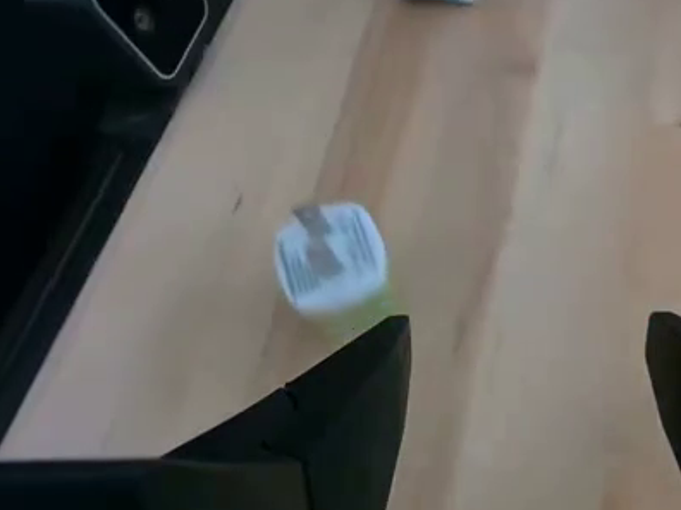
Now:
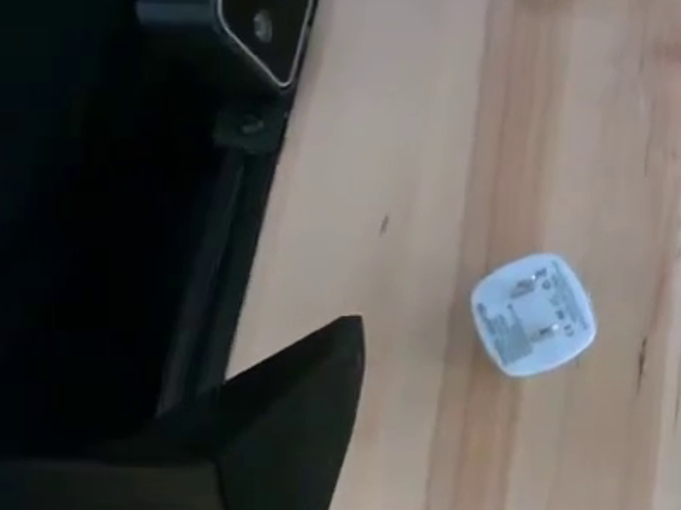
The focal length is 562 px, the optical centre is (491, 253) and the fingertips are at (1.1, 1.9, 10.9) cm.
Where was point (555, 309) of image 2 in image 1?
[348, 250]
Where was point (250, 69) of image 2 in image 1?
[125, 52]
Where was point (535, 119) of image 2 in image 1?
[390, 120]
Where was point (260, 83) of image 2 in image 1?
[138, 69]
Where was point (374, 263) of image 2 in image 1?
[222, 236]
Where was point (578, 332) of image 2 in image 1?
[368, 273]
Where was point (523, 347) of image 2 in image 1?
[311, 281]
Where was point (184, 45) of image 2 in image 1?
[64, 24]
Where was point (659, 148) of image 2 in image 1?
[500, 146]
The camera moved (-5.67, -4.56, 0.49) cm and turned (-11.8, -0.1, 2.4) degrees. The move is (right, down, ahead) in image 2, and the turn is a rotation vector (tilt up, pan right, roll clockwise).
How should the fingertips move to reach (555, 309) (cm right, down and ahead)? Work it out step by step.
In image 1: (348, 250)
Lens distortion: small
Corrected for the turn = (348, 250) rotated by (11.8, 0.1, -2.4) degrees = (344, 139)
Disparity in x = 344 − 555 = -211 px
Pixels from centre = 344 − 491 = -147 px
Depth = (focal length × move right − pixels from centre × move ahead) ÷ disparity = (562 × (-5.67) − (-147) × 0.49) ÷ (-211) = (-3186.54 − (-72.03)) ÷ (-211) = -3114.51 ÷ (-211) = 14.8 cm
Right of the camera = (x − centre x) × depth ÷ focal length = (555 − 491) × 14.8 ÷ 562 = 1.7 cm
Down from the camera = (y − centre y) × depth ÷ focal length = (309 − 253) × 14.8 ÷ 562 = 1.5 cm
From the fingertips = (right, down, depth) − fingertips = (1.7, 1.5, 14.8) − (1.1, 1.9, 10.9) = (0.6, -0.4, 3.9) cm
Between the fingers? no
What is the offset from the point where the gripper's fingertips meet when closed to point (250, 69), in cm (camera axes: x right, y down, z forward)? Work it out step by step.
In image 1: (125, 52)
Lens distortion: small
Corrected for the turn = (125, 52) rotated by (11.8, 0.1, -2.4) degrees = (78, -73)
Disparity in x = 78 − 250 = -172 px
Pixels from centre = 78 − 491 = -413 px
Depth = (focal length × move right − pixels from centre × move ahead) ÷ disparity = (562 × (-5.67) − (-413) × 0.49) ÷ (-172) = (-3186.54 − (-202.37)) ÷ (-172) = -2984.17 ÷ (-172) = 17.3 cm
Right of the camera = (x − centre x) × depth ÷ focal length = (250 − 491) × 17.3 ÷ 562 = -7.4 cm
Down from the camera = (y − centre y) × depth ÷ focal length = (69 − 253) × 17.3 ÷ 562 = -5.7 cm
From the fingertips = (right, down, depth) − fingertips = (-7.4, -5.7, 17.3) − (1.1, 1.9, 10.9) = (-8.5, -7.6, 6.4) cm
Between the fingers? no
